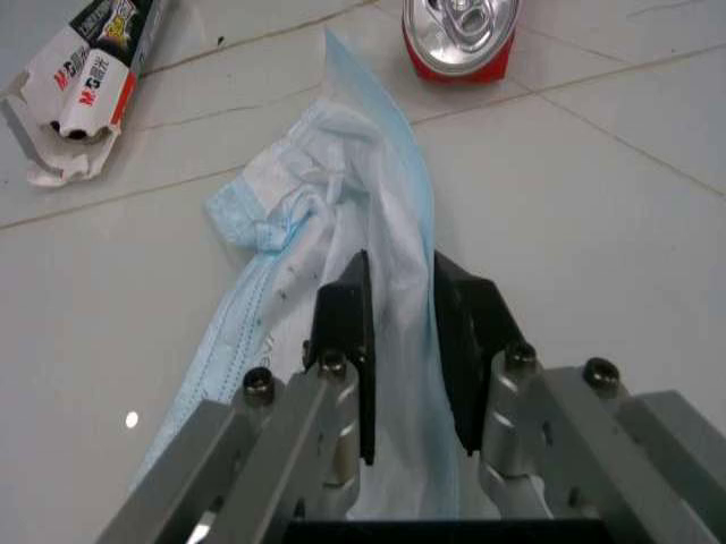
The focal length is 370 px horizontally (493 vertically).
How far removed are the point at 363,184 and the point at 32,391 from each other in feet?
0.45

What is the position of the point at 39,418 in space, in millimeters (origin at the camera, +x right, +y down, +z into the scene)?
(-116, 39, 129)

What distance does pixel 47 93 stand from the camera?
0.18 metres

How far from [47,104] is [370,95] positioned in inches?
6.50

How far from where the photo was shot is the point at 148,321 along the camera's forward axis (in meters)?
0.14

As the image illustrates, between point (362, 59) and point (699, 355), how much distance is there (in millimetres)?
188

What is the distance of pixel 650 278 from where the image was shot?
0.414 feet

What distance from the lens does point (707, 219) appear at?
135 mm

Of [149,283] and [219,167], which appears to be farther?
[219,167]

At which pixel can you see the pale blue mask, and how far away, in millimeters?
[329, 215], 146 millimeters

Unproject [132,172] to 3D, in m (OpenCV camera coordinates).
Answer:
(-0.122, -0.040, 0.193)

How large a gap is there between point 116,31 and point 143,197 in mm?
94

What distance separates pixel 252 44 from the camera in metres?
0.24

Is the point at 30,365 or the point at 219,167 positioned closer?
the point at 30,365

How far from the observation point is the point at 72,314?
0.495 ft

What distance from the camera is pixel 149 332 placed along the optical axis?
0.14 meters

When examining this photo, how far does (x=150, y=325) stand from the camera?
0.470 ft

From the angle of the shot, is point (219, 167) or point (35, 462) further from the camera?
point (219, 167)
